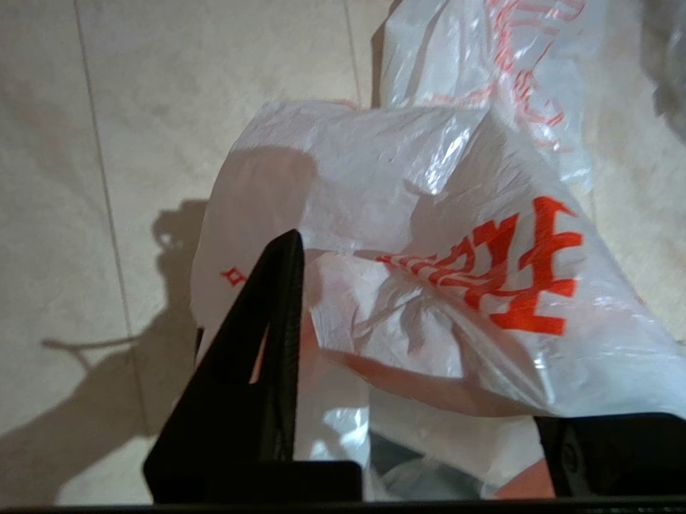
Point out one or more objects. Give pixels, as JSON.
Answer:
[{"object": "new bag", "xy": [469, 285]}]

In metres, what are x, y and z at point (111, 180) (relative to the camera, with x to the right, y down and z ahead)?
(-0.262, -0.086, 0.532)

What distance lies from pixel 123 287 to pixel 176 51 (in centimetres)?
28.0

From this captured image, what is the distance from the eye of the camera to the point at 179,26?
0.550m

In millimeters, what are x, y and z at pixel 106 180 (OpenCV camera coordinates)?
(-267, -86, 531)

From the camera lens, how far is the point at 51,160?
0.522m

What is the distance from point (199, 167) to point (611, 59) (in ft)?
1.865

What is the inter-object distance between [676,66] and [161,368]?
751mm

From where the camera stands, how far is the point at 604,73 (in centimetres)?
63.0

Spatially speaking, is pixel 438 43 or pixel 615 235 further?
pixel 615 235

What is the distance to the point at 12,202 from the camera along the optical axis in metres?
0.515

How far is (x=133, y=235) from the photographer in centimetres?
53.4

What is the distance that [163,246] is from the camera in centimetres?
53.8

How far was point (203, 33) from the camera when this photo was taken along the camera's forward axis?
0.553 m

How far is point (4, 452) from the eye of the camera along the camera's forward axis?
509 mm

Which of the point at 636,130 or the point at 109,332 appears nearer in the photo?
the point at 109,332

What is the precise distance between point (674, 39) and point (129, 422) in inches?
32.25
